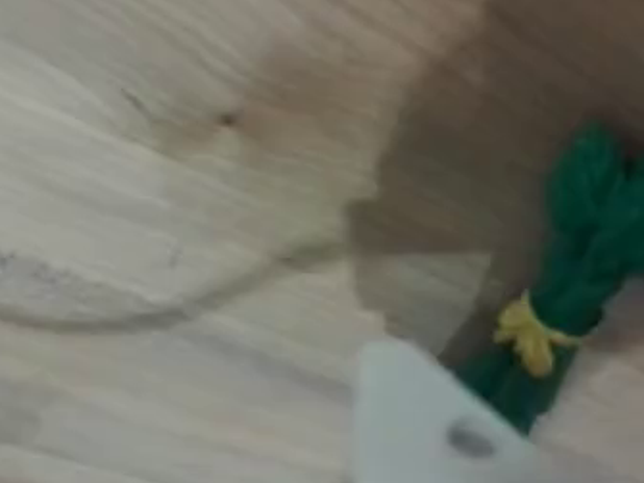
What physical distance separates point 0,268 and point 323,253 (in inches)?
3.13

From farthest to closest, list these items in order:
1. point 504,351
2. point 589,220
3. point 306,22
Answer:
point 504,351
point 589,220
point 306,22

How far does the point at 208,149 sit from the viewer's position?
162 mm

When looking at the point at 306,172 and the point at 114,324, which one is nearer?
the point at 306,172

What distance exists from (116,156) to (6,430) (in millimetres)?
105

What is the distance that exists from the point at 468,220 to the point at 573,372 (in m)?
0.06

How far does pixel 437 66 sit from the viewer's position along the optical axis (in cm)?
14.7

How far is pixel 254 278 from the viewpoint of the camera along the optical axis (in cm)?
18.2

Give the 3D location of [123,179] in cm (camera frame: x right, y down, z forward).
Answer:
(-4.4, -1.4, 16.9)

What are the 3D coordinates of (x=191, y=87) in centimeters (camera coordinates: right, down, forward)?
(-2.7, -3.2, 15.4)

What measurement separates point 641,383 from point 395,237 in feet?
0.30

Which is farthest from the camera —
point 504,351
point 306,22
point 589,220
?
point 504,351

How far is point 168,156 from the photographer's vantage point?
164 mm

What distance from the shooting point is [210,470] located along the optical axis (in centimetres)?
22.8

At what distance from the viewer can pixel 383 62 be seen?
148mm

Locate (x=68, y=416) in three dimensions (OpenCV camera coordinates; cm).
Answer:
(-7.3, 5.2, 21.5)

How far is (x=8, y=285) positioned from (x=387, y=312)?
0.10m

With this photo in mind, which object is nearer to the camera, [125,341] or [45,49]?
[45,49]

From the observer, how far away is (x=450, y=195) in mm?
164

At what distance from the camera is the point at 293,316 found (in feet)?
0.62

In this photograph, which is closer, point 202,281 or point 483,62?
point 483,62

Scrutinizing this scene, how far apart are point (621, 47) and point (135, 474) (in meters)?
0.19

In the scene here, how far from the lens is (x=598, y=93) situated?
14.7 centimetres
